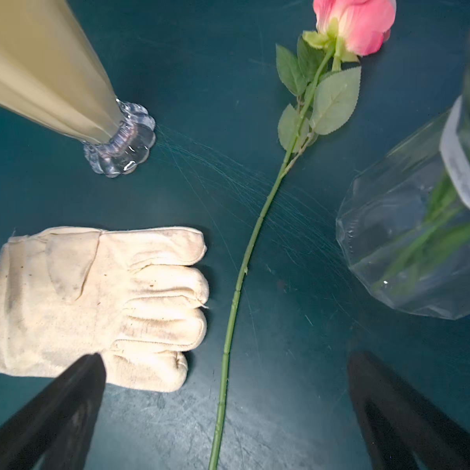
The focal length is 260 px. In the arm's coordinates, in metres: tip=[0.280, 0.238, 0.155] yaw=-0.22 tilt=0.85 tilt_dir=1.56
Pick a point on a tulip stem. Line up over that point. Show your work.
Tulip stem: pixel (331, 49)
Where the gripper would land: (261, 347)
Gap right in the image ≈ 0.087 m
Gap up in the image ≈ 0.259 m
Image right, in the arm's axes = (cos(yaw), sin(yaw)) = (cos(-0.22), sin(-0.22)) = (0.976, -0.218)
Image up, in the arm's axes = (-sin(yaw), cos(yaw)) = (0.218, 0.976)
Move = gap right * image right + gap up * image up = 0.087 * (0.976, -0.218) + 0.259 * (0.218, 0.976) = (0.141, 0.234) m
New position = tip + move = (0.280, 0.238) + (0.141, 0.234) = (0.421, 0.472) m
Length of the move = sqrt(0.141^2 + 0.234^2) = 0.273 m
Already lined up (within 0.02 m)? 0.273 >= 0.02, so no
